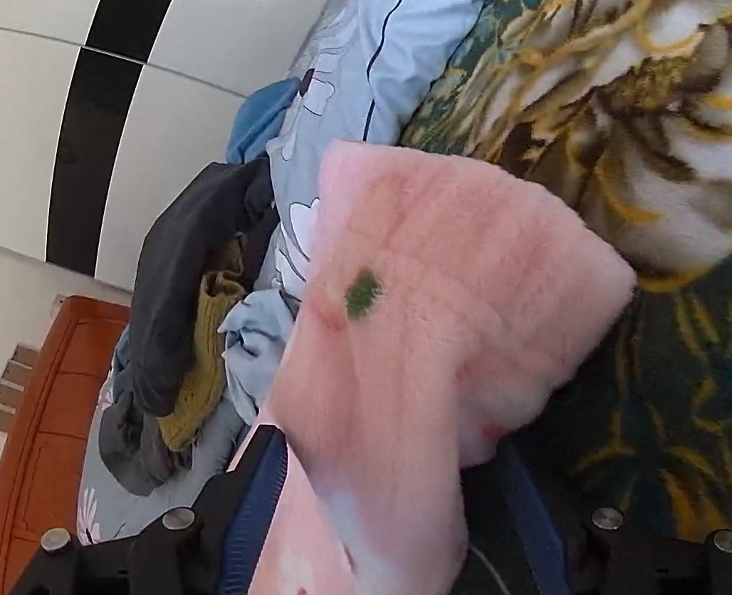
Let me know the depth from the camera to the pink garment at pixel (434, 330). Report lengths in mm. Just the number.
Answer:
104
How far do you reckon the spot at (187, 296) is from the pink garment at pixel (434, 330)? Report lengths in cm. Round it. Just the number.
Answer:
35
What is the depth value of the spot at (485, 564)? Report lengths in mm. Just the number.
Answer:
117
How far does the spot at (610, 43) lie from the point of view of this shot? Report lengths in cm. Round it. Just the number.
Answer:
13
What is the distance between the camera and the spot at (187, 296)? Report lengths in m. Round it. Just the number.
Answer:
0.40
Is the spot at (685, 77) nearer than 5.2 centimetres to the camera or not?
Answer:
no
